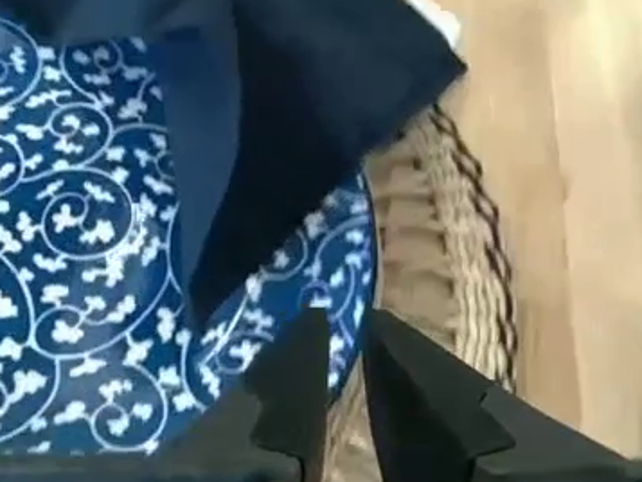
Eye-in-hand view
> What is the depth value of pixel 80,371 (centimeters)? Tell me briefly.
The z-distance from the camera to pixel 80,371 is 17.8 cm.
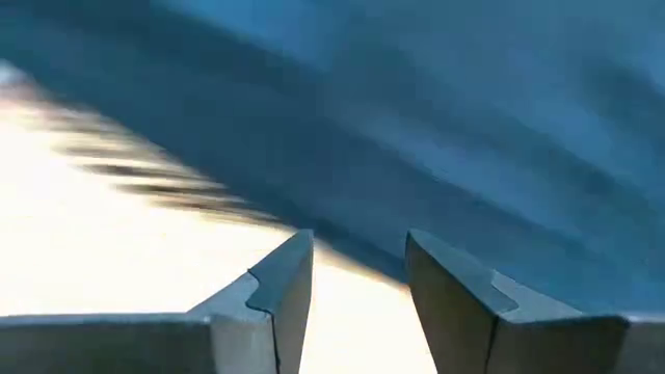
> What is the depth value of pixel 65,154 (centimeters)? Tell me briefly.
The z-distance from the camera to pixel 65,154 is 16.5 cm.
